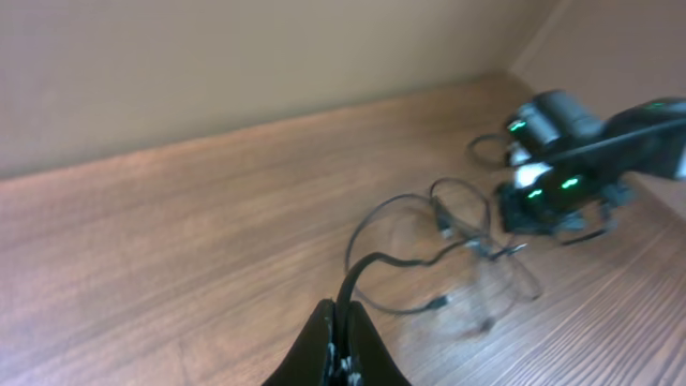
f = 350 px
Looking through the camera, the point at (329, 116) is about 65.1 centimeters away.
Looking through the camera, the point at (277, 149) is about 57.0 centimeters away.
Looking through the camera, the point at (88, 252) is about 40.4 centimeters away.
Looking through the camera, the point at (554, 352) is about 47.5 centimeters away.
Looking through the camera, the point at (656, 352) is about 51.6 centimeters away.
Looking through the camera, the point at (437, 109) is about 75.1 centimeters away.
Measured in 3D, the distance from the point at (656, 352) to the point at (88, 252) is 79.5 centimeters.
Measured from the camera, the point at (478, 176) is 65.6 centimeters away.
